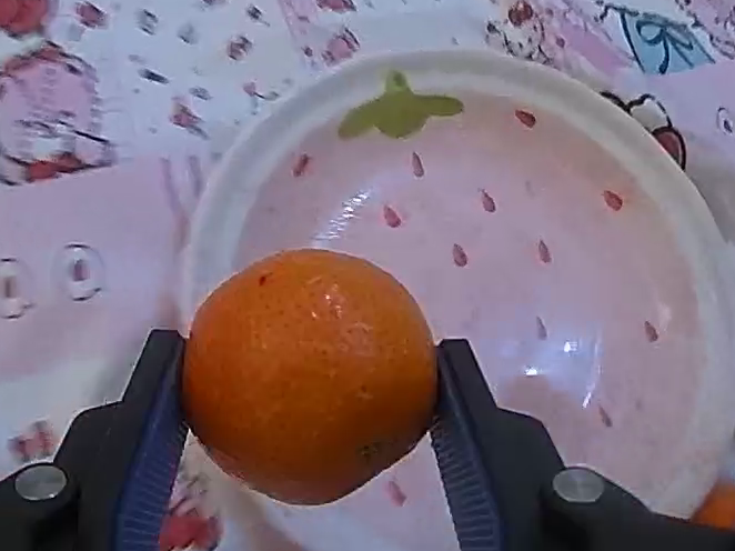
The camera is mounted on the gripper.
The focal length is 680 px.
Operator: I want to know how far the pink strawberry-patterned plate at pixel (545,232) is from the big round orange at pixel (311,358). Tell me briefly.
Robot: 18.4 cm or so.
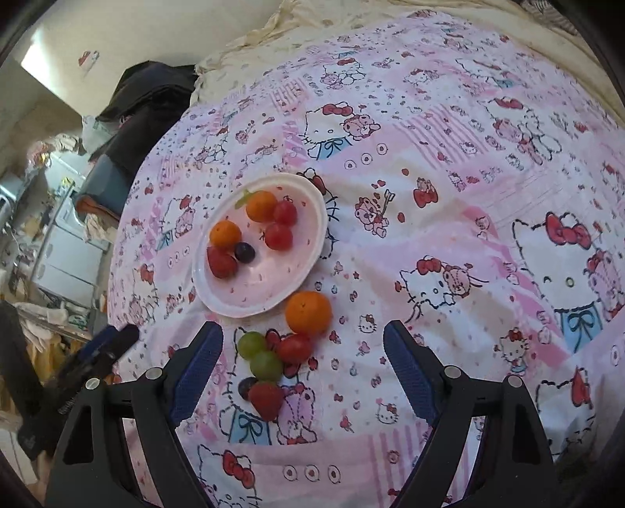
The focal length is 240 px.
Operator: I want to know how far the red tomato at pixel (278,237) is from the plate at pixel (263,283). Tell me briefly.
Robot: 5.8 cm or so.
